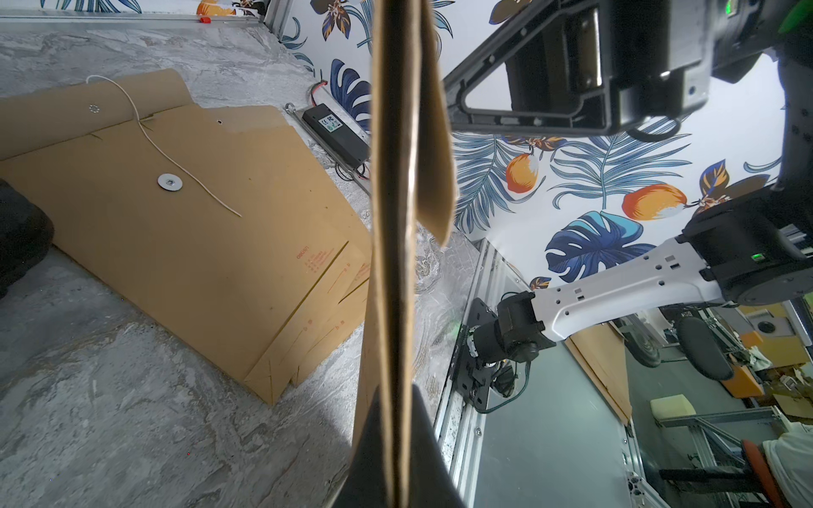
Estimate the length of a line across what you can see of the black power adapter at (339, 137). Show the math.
Actual span ≈ 14.0 cm
Edges: (310, 108), (363, 161)
Apparent span = sqrt((363 - 310)^2 + (161 - 108)^2) = 75 px
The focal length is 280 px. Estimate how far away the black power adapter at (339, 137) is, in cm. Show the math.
Distance = focal length * actual span / apparent span = 280 * 14.0 / 75 = 52.3 cm
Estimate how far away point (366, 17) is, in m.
0.620
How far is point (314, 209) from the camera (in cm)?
46.6
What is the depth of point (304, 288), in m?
0.390
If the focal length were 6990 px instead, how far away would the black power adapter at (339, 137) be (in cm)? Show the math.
Distance = focal length * actual span / apparent span = 6990 * 14.0 / 75 = 1304.8 cm
